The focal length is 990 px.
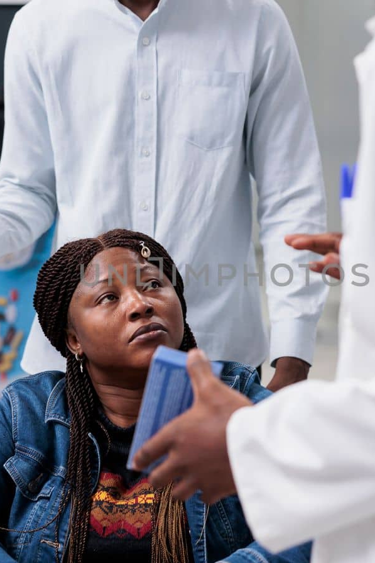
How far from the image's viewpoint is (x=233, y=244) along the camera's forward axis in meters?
1.92

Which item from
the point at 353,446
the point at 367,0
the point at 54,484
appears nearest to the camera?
the point at 353,446

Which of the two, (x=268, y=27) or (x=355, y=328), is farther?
(x=268, y=27)

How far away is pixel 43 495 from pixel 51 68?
84cm

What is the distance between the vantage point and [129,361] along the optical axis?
159cm

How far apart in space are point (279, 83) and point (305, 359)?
54 cm

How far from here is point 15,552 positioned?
1537mm

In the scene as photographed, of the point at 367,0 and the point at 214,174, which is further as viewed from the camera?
the point at 367,0

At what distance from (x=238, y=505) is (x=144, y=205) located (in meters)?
0.62

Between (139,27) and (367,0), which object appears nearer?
(139,27)

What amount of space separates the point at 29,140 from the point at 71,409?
644mm

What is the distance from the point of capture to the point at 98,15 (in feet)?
6.34

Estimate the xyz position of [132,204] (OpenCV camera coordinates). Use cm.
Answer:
(-11, -15, 190)

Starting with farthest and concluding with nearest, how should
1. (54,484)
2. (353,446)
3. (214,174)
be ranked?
(214,174) > (54,484) > (353,446)

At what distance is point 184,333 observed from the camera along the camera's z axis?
1.75 m

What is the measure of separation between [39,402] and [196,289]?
0.39 meters

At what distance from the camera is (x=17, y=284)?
11.6 ft

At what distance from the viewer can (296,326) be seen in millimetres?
1864

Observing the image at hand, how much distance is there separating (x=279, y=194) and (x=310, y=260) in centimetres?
14

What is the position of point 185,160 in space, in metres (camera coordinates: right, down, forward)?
(0.00, -0.23, 1.87)

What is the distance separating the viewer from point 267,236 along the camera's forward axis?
6.38 feet

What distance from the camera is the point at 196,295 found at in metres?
1.88

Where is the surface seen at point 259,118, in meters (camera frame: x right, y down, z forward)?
(0.14, -0.32, 1.93)
